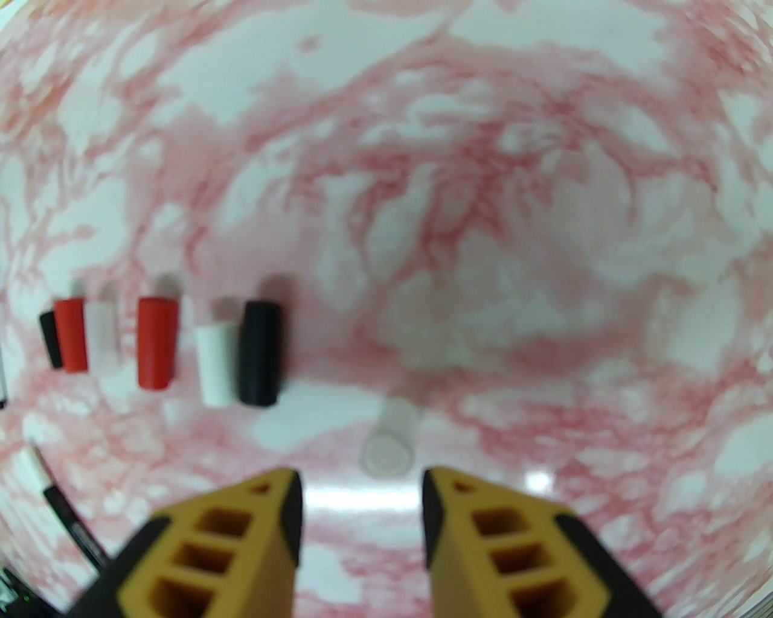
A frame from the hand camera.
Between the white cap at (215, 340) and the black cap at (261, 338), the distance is two centimetres.
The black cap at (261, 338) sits fourteen centimetres from the camera.
